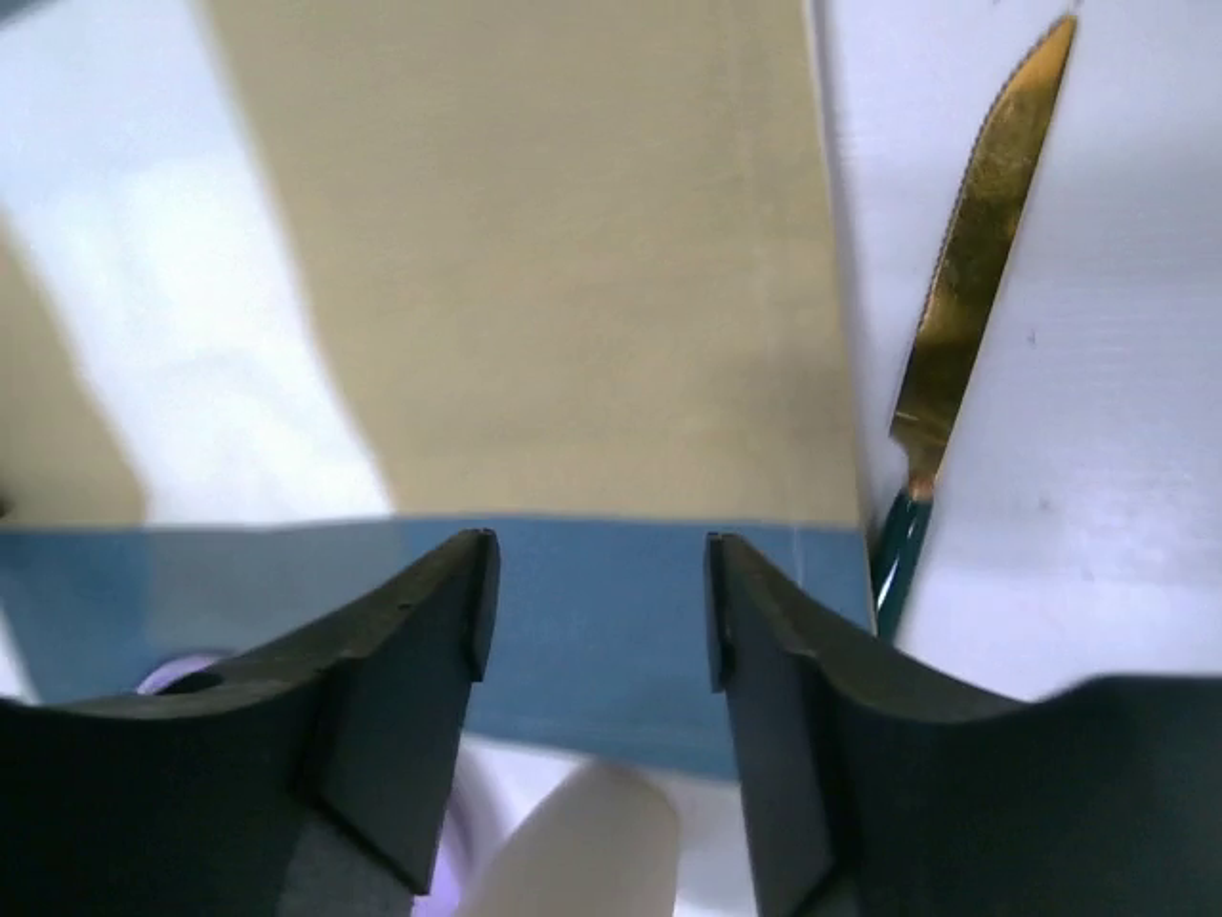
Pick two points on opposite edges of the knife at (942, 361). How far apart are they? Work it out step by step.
Physical span ≈ 14.1 cm
Edges: (873, 591), (1039, 40)
Span in the image = sqrt((1039 - 873)^2 + (591 - 40)^2) = 575 px
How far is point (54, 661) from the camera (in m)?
0.404
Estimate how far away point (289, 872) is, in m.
0.070
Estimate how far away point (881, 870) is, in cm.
6.1
